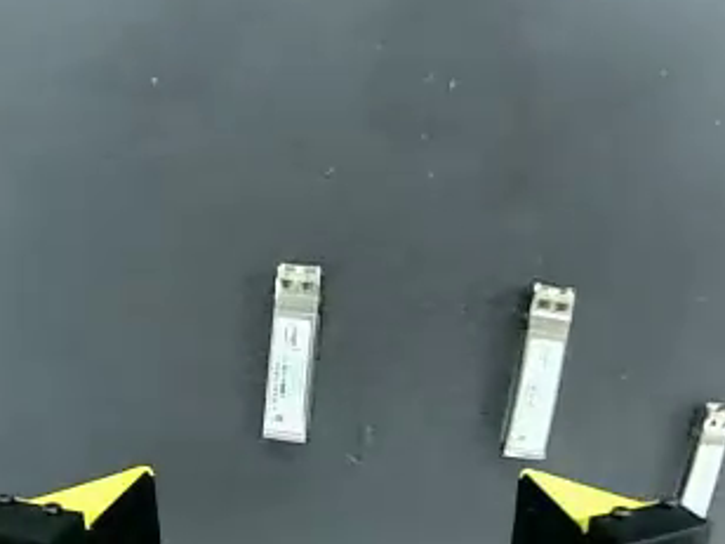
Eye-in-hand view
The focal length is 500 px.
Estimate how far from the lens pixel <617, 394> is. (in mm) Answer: approx. 152 mm
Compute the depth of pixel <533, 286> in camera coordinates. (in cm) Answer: approx. 15.8 cm
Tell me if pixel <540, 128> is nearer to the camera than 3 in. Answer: no
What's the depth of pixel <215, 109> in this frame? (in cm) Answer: approx. 17.0 cm
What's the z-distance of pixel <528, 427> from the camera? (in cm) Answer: approx. 14.6 cm
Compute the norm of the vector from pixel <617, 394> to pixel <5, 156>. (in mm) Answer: approx. 262 mm
